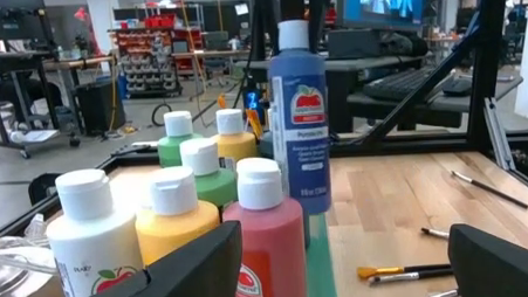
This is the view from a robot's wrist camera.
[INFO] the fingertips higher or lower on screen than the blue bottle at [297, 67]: lower
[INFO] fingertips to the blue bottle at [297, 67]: left 0.9 inches, then up 1.2 inches, then forward 8.1 inches
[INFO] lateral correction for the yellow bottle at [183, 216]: left
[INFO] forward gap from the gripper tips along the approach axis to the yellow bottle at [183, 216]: 4.6 inches
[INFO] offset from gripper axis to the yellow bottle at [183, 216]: left 3.6 inches, then down 2.1 inches
